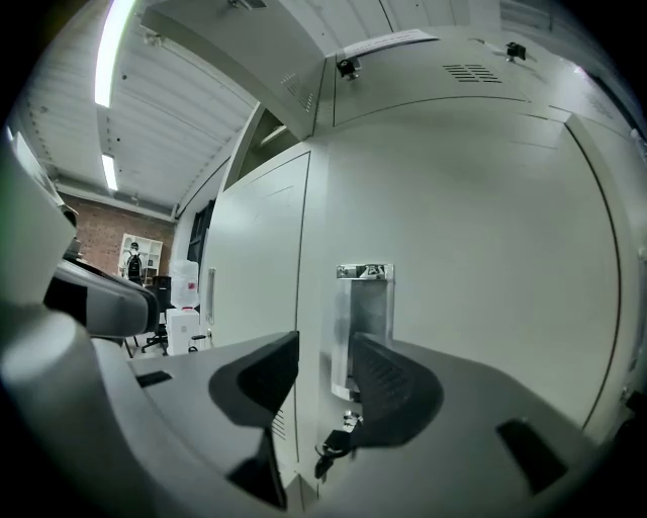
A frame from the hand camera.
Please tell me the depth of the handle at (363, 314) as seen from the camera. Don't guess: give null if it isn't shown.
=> 0.109 metres
